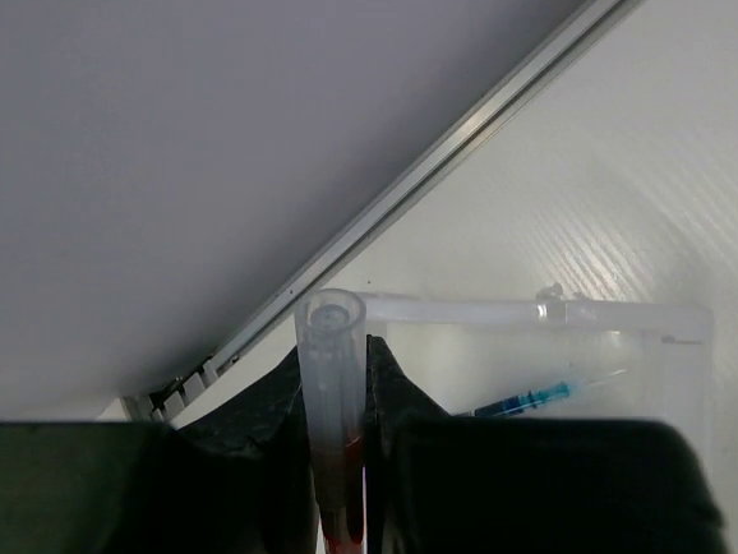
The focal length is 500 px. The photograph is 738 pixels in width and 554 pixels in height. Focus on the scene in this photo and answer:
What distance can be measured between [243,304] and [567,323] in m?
0.243

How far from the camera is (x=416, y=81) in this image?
0.970ft

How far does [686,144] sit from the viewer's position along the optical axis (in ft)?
0.809

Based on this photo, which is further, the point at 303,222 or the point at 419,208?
the point at 303,222

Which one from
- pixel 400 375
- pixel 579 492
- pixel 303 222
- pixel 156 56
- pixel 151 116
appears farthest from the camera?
pixel 303 222

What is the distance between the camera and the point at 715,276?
236 millimetres

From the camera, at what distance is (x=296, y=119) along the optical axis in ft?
0.899

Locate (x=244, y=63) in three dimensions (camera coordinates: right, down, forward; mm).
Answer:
(-57, -97, 229)

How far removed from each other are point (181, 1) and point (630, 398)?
26.6cm

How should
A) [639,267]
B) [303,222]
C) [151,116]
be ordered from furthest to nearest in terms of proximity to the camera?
[303,222], [639,267], [151,116]

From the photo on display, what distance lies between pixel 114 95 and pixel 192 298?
0.174m

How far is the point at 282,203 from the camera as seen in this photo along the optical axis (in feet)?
1.059

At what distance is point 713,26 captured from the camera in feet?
0.807

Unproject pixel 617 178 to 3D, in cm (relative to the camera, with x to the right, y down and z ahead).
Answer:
(12.9, -5.1, 26.0)

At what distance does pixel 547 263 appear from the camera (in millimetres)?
274

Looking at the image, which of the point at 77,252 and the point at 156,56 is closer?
the point at 156,56

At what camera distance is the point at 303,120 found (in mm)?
278

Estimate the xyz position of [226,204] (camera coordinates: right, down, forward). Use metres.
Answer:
(-0.084, -0.043, 0.297)

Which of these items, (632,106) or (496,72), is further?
(496,72)

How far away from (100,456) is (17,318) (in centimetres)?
30.8

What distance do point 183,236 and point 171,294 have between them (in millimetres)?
58

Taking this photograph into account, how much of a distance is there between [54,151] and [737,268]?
0.311 m

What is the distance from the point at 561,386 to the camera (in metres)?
0.261
